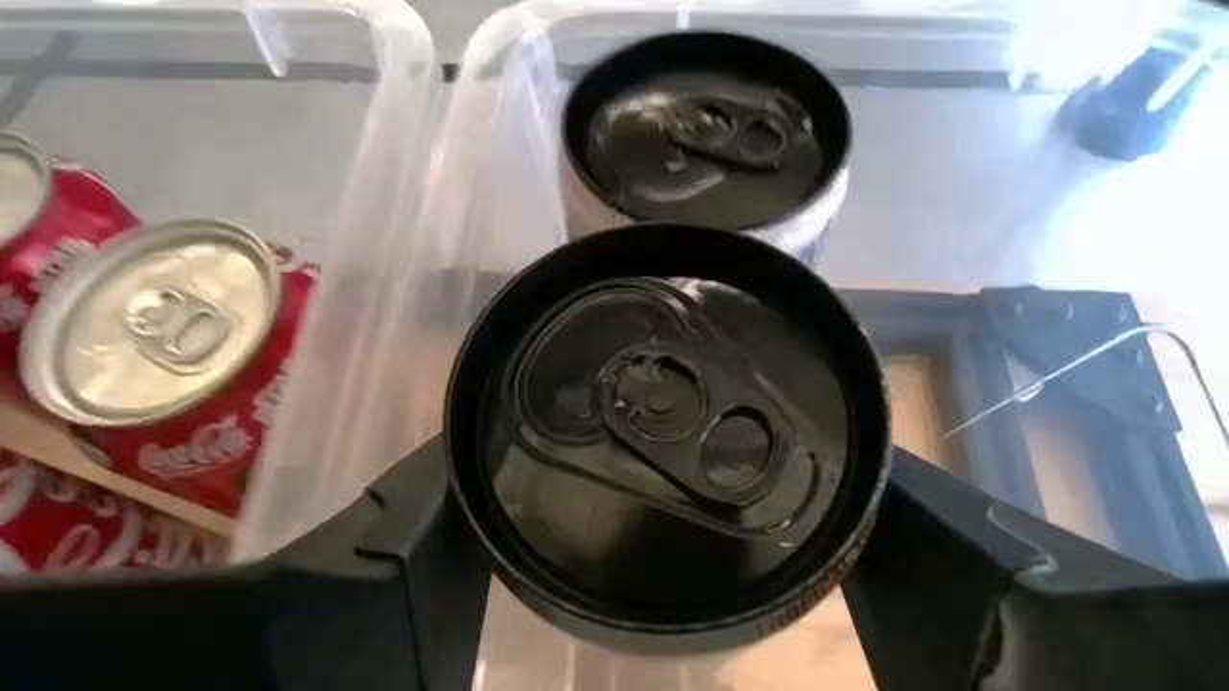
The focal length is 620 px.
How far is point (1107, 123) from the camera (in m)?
0.332
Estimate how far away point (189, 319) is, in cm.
14.7
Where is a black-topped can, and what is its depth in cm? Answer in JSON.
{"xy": [667, 409], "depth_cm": 8.3}
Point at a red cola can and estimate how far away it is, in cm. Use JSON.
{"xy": [160, 333], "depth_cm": 14.5}
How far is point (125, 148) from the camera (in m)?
0.351
